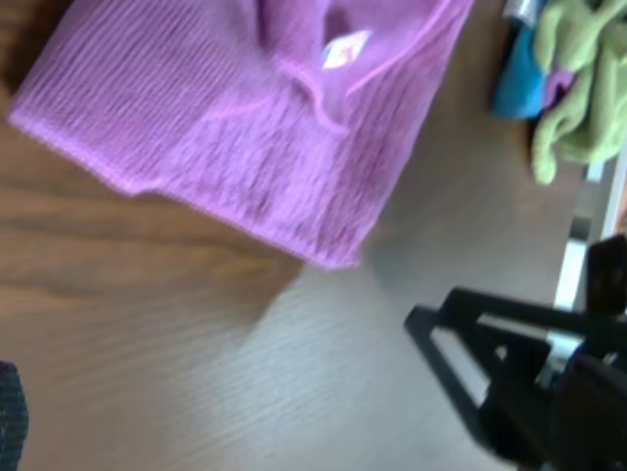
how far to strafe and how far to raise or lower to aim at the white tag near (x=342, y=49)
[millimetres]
right: 27 mm and up: 15 mm
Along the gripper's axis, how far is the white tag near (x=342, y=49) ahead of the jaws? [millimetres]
173 mm
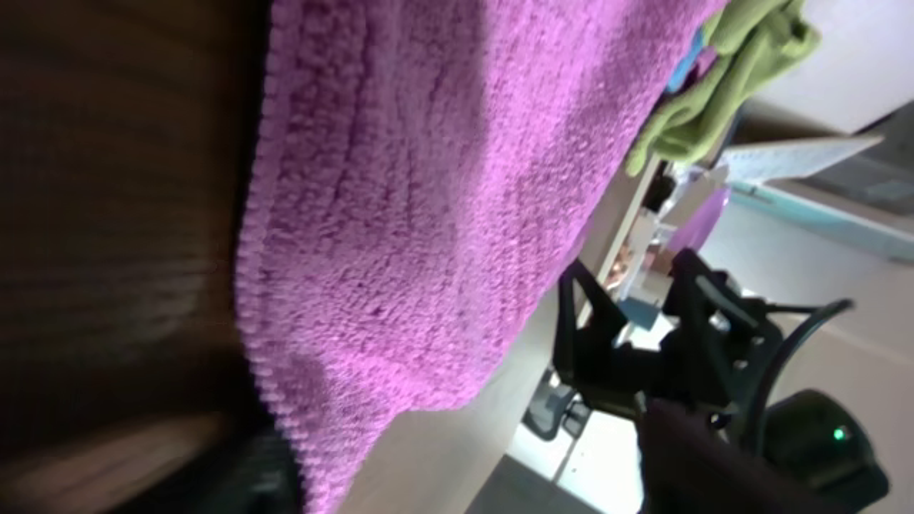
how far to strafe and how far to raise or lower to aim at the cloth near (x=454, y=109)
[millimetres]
left: 1 mm and up: 56 mm
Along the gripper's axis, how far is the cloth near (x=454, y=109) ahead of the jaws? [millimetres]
42 mm
